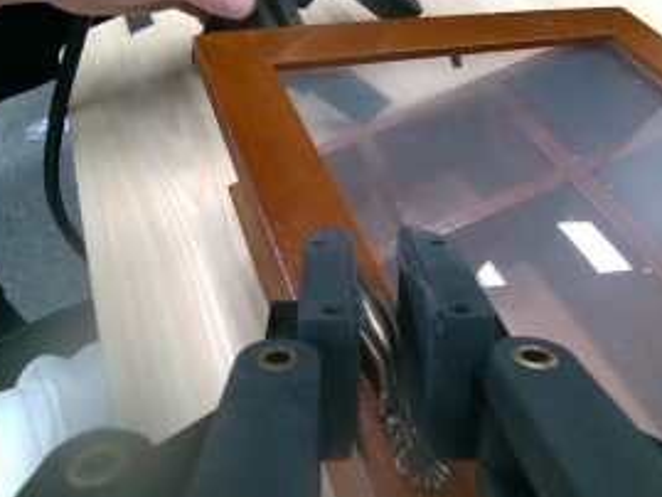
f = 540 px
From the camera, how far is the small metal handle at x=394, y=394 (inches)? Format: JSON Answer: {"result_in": 3.7}
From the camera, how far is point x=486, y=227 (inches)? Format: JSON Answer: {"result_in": 7.1}
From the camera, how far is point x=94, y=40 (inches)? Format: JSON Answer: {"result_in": 17.4}
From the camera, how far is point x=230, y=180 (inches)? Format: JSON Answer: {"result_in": 12.6}
